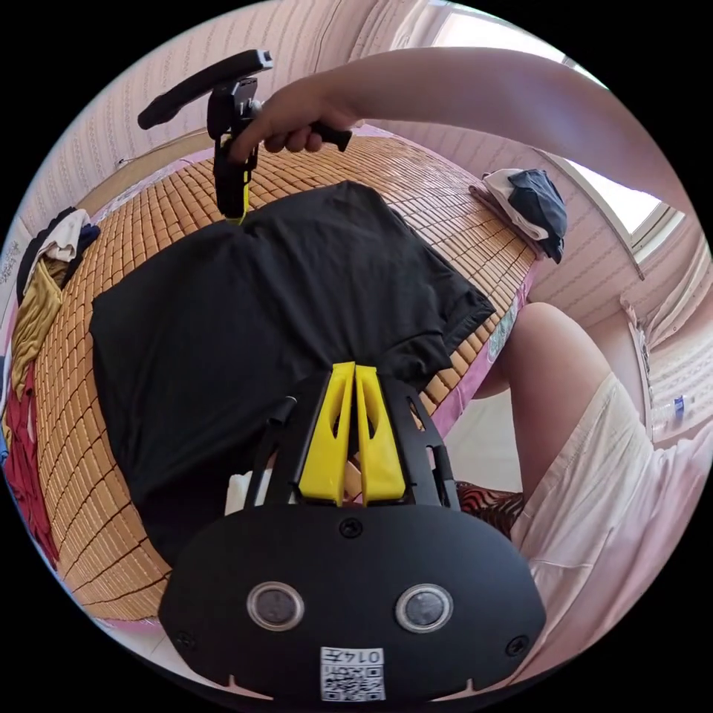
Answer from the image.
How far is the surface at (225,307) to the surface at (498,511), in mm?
423 mm
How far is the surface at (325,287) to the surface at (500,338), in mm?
292 mm
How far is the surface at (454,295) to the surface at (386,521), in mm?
281 mm
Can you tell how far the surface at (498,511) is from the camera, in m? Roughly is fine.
0.21 m
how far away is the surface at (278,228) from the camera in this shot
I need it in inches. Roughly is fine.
9 in
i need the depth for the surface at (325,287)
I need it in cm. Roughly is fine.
21 cm
